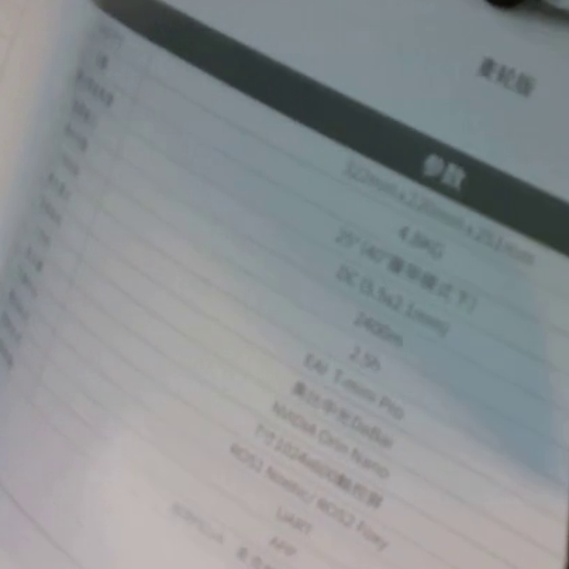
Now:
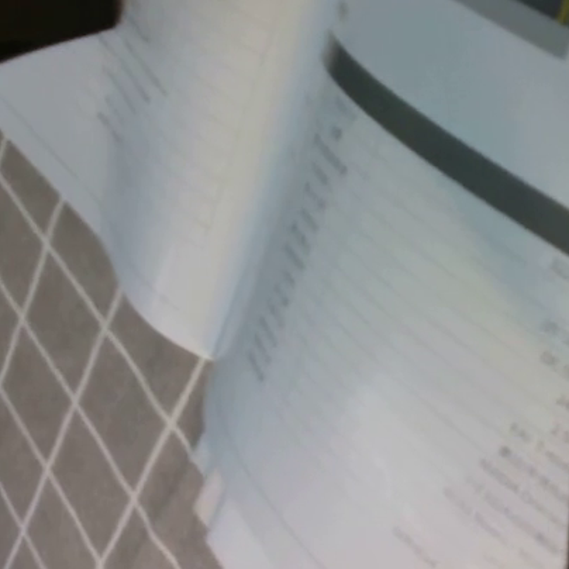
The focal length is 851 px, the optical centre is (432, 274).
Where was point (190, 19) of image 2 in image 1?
out of view
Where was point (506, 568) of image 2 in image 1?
[303, 527]
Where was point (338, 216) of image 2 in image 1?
[104, 152]
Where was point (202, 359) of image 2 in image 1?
out of view
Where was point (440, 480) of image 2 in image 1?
[225, 437]
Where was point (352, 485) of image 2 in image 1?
[120, 463]
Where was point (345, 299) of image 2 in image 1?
[112, 244]
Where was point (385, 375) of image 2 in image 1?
[159, 323]
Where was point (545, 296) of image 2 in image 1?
[340, 204]
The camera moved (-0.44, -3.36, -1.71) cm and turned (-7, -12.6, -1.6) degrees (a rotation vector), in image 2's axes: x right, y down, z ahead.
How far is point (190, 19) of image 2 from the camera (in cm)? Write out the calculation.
In image 1: out of view, so can't triangulate
Depth by eye ≈ 24.8 cm
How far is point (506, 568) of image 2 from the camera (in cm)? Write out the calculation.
In image 1: (303, 527)
Lens distortion: small
With the camera's turn undone = (303, 527) rotated by (7, 12.6, 1.6) degrees = (487, 414)
Disparity in y = 414 - 568 = -154 px
Pixels from centre = 414 - 274 = 140 px
Depth = (focal length · move down - pixels from centre · move ahead) / disparity = (851 · (-3.36) - 140 · (-1.71)) / (-154) = (-2859.36 - (-239.4)) / (-154) = -2619.96 / (-154) = 17.0 cm
